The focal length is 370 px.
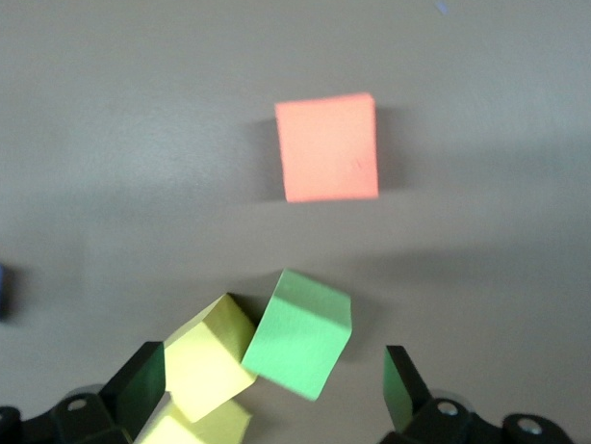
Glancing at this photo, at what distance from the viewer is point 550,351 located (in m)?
0.30

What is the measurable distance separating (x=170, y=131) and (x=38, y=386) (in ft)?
0.94

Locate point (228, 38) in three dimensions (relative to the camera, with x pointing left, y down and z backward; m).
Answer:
(0.052, -0.142, -0.288)

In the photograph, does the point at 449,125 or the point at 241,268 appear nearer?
the point at 449,125

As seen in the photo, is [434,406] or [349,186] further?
[349,186]

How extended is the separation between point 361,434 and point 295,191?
0.24 meters

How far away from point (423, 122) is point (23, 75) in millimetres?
330

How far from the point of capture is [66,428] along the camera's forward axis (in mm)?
95

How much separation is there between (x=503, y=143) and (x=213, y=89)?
0.745 feet

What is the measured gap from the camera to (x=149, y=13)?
292 millimetres

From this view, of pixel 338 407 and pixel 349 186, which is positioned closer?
pixel 349 186

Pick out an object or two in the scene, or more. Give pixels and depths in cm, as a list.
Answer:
- orange block (328, 148): 23.6 cm

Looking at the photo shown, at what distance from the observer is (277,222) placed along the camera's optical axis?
308 millimetres

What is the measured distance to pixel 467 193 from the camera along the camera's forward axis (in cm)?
28.6

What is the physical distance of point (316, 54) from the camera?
0.927ft

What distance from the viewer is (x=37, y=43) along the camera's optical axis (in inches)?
12.08

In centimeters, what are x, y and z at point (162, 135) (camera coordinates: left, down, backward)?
(11.0, -7.1, -30.7)

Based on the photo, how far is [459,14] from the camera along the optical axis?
26.6 cm
